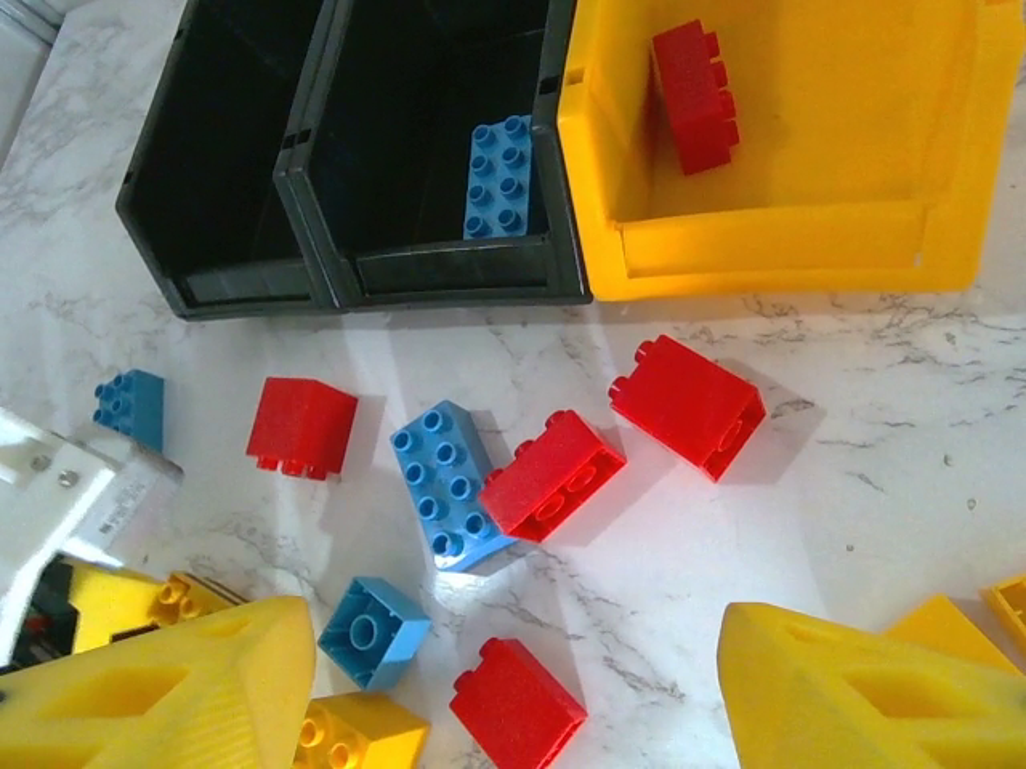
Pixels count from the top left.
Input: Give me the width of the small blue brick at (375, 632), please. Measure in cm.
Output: I'd estimate 3.6 cm.
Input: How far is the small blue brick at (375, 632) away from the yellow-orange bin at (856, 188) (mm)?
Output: Roughly 248 mm.
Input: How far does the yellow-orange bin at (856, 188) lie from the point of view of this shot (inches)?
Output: It's roughly 9.2 in from the lens.
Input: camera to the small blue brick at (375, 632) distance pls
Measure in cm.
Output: Close to 24.4 cm.
